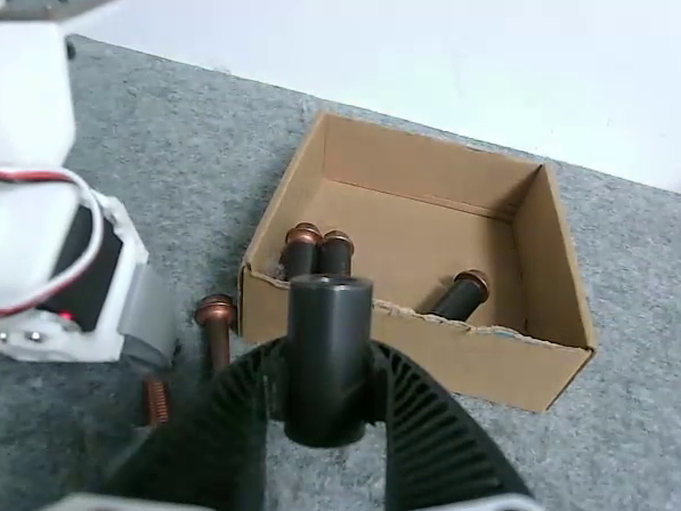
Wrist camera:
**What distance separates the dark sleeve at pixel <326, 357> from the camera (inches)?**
The camera is 4.4 in from the dark sleeve at pixel <326, 357>.

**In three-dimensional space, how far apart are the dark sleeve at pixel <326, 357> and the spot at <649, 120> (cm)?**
41.8 cm

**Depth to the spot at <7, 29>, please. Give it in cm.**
Roughly 14.7 cm.

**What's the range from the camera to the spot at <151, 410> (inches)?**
8.0 in or so.

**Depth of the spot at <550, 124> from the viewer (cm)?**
43.5 cm from the camera.

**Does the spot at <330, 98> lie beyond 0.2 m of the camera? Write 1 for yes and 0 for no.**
1

